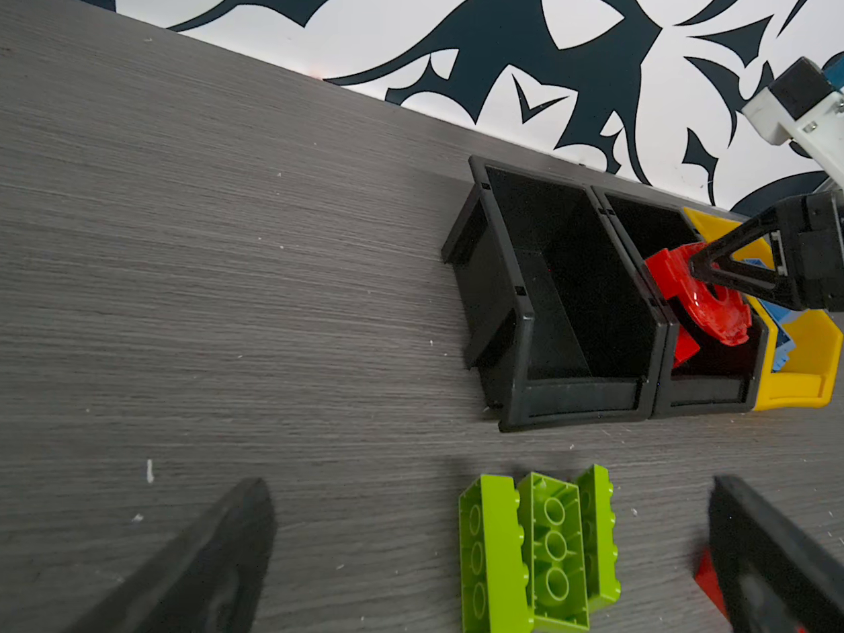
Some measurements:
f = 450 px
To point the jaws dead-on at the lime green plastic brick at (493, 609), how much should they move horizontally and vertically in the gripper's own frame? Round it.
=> 0.01 meters right, 0.13 meters down.
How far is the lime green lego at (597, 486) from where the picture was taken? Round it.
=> About 0.26 meters.
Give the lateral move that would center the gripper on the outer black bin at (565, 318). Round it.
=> 0.07 meters right.
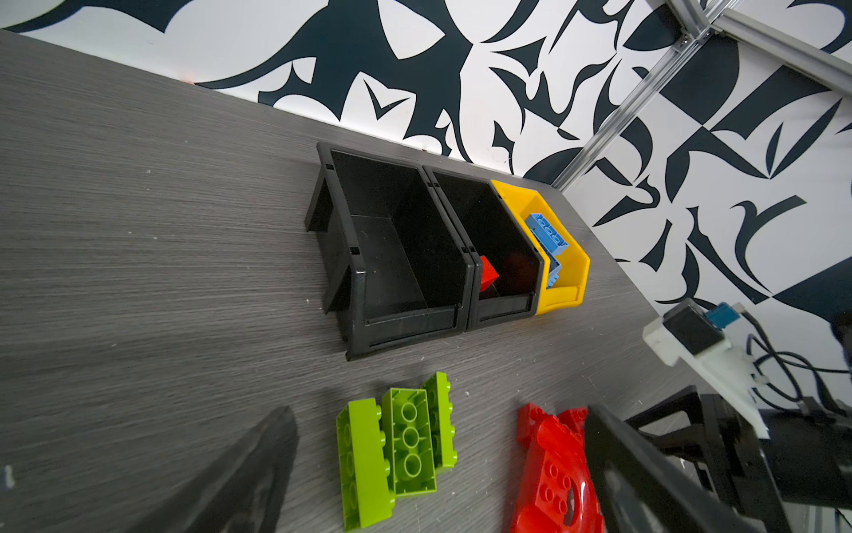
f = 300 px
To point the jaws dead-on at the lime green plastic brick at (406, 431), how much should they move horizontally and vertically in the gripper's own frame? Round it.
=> 0.02 meters left, 0.12 meters down.
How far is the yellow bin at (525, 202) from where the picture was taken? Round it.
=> About 0.50 meters.
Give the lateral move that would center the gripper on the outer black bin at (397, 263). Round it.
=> 0.04 meters left.
